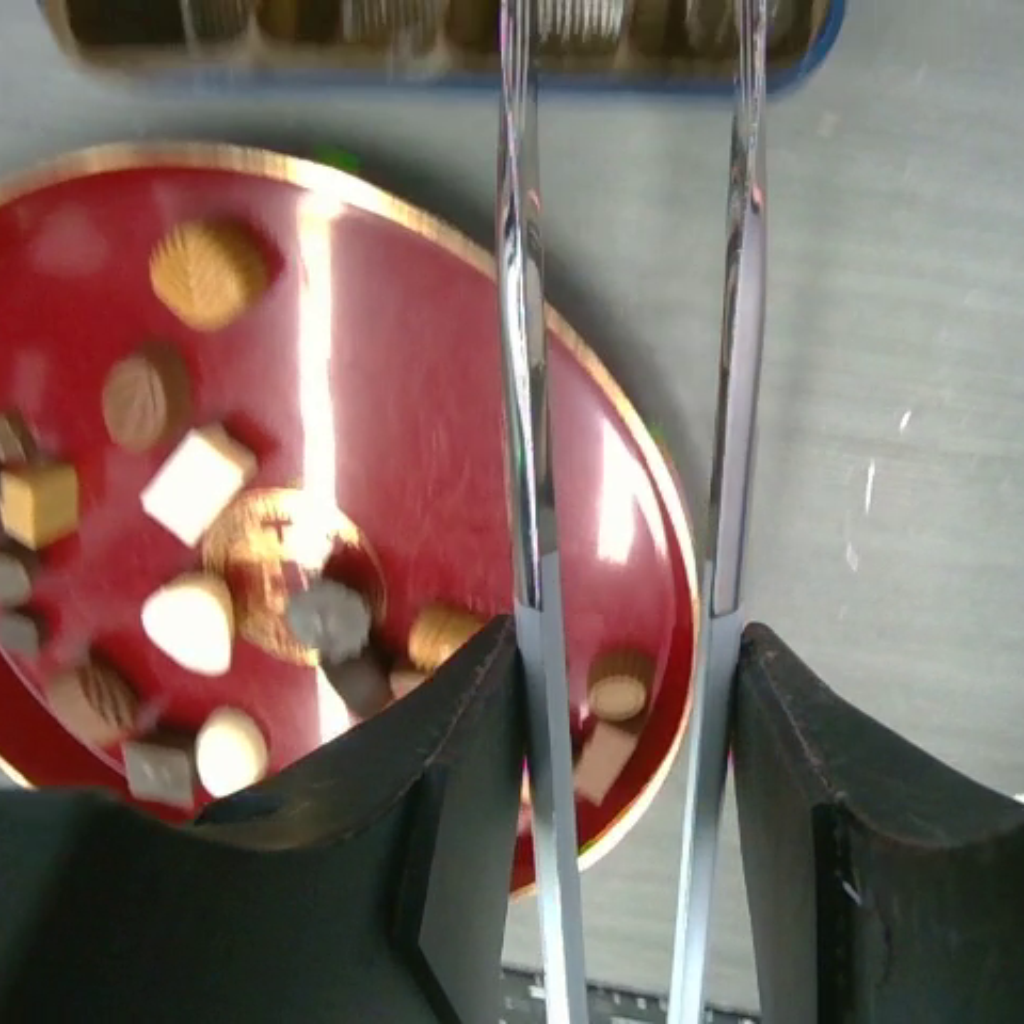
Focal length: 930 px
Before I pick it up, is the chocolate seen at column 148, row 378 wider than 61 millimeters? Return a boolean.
false
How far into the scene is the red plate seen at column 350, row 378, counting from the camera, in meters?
0.303 meters
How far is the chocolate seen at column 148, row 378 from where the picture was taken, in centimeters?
29.4 centimeters
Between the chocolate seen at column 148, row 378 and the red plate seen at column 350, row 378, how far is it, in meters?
0.063 meters
